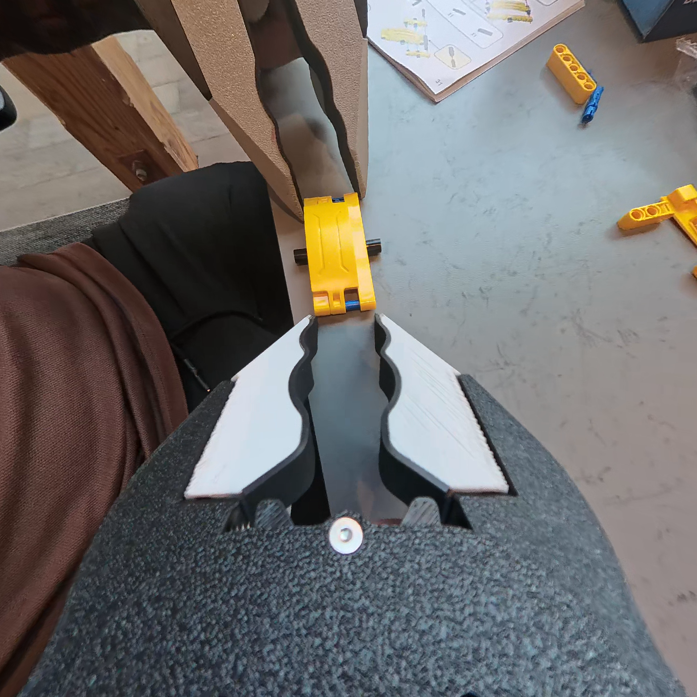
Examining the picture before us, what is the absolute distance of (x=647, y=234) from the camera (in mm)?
155

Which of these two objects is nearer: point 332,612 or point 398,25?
point 332,612

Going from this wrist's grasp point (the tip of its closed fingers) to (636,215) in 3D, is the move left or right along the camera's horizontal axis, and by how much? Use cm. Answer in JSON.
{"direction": "right", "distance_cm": 15.0}

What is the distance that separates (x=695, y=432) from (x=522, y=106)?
0.651 ft

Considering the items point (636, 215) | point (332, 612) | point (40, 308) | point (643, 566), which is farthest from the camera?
point (40, 308)

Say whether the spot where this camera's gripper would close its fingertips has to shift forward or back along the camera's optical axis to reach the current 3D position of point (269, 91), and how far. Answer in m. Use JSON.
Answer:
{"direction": "forward", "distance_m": 0.044}

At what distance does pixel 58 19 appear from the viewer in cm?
20.1

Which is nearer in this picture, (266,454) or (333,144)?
(266,454)

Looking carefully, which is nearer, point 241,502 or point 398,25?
point 241,502

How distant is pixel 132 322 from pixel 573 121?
1.107ft

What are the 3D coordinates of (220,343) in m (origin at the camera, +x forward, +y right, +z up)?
(0.258, -0.112, 0.004)

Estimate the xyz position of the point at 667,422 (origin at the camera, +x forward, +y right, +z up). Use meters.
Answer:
(0.134, 0.146, -0.034)

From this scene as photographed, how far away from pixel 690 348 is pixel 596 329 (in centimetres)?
4.2

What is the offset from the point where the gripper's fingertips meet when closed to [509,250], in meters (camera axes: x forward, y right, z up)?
(0.006, 0.088, 0.039)

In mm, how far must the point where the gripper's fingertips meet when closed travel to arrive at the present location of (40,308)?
202

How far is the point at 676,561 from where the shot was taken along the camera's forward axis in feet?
0.398

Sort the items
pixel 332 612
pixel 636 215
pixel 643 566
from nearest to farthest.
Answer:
pixel 332 612
pixel 643 566
pixel 636 215

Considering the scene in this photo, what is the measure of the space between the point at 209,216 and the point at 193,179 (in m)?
0.064

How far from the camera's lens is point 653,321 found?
144mm

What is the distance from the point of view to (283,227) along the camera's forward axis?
172mm

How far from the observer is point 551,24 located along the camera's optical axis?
0.191m

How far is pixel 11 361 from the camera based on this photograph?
0.160m

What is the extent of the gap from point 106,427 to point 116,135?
94.3 cm

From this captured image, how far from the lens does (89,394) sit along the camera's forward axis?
185 millimetres

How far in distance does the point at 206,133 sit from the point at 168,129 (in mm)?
244

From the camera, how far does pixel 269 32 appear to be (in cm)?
15.7

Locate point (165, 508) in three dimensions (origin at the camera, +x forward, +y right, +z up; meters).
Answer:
(0.059, -0.037, -0.032)
